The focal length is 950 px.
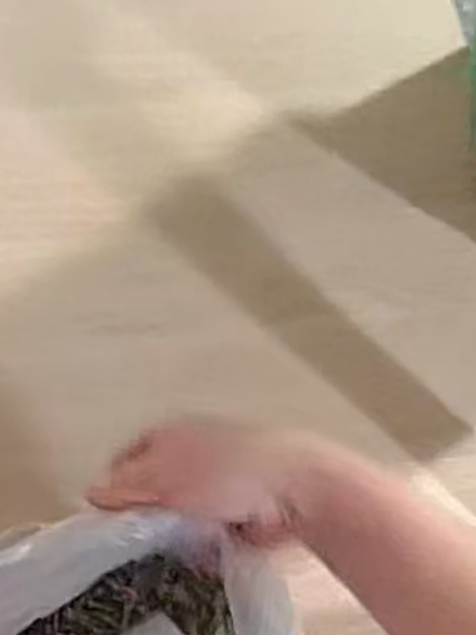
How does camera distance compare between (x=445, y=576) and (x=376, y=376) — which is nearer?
(x=445, y=576)

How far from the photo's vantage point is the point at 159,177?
0.81 m

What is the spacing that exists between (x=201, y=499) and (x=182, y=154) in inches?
17.88

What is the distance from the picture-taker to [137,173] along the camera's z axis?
2.656 ft

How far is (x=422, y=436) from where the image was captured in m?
0.68

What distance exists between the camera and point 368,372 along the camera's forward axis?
70.5 cm

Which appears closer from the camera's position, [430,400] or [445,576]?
[445,576]

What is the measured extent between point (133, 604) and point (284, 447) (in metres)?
0.11

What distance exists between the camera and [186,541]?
1.412ft

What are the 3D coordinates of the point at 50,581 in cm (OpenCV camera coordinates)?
(-8.6, 12.1, 42.2)

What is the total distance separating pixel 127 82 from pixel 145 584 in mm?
566

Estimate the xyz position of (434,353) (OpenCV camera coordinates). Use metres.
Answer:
(0.150, 0.029, 0.729)

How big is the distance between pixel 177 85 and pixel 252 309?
10.75 inches

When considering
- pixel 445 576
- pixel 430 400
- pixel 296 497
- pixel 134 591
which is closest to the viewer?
pixel 445 576

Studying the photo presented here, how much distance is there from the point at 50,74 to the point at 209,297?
0.32m

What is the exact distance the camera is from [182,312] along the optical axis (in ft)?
2.37

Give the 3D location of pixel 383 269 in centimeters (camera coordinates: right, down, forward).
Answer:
(11.3, -3.5, 74.6)

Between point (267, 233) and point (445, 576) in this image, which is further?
point (267, 233)

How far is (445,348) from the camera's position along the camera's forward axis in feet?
2.40

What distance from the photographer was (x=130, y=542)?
16.90 inches

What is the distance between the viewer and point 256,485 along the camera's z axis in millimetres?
420

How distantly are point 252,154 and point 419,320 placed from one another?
0.20 meters

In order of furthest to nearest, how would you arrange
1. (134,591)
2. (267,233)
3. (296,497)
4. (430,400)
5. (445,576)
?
1. (267,233)
2. (430,400)
3. (134,591)
4. (296,497)
5. (445,576)
